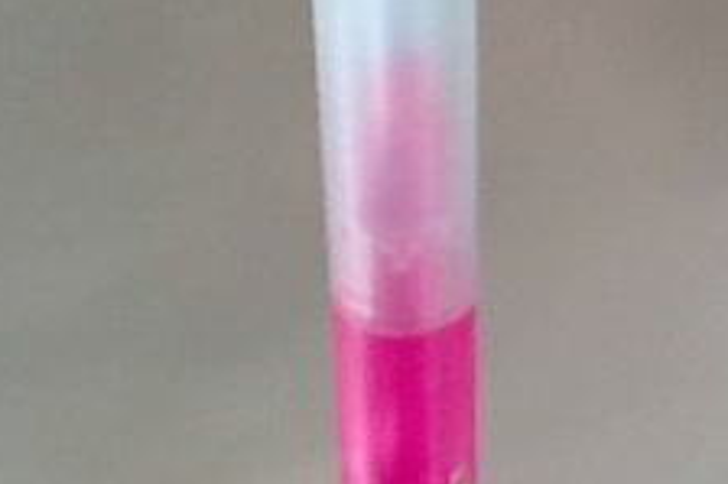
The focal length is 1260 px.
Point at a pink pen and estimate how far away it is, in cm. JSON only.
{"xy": [391, 8], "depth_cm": 11.4}
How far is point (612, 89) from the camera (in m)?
0.272
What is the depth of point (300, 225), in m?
0.310
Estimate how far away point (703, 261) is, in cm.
31.0
